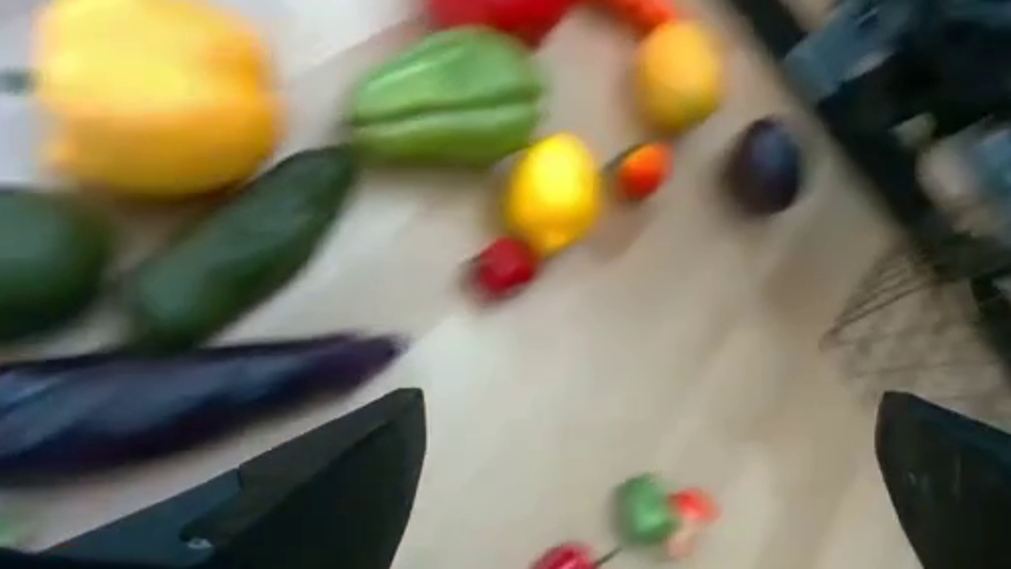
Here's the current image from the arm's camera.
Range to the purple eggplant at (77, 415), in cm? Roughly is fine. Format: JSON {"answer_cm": 21}
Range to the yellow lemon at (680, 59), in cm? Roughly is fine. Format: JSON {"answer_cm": 44}
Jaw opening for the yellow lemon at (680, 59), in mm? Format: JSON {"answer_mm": 60}
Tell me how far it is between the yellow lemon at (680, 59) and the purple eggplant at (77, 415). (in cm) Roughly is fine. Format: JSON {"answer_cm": 38}
